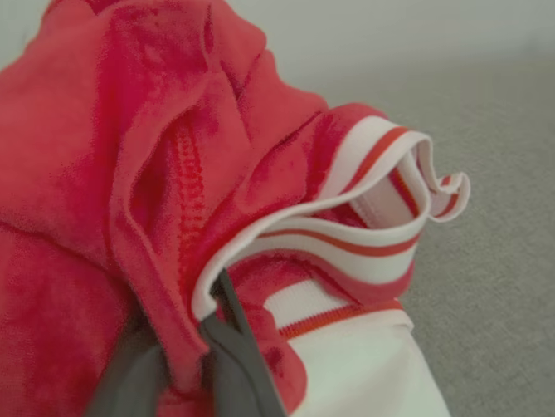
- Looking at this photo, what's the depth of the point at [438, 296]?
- ~15.7cm.
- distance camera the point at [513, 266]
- ~17.3cm.
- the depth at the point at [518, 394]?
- ~13.8cm.
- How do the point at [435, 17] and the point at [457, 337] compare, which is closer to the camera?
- The point at [457, 337].
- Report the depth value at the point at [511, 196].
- ~19.9cm.
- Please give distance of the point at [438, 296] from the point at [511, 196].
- ~7.1cm.
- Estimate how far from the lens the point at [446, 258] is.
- ~16.8cm.
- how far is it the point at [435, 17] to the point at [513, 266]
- ~37.8cm.
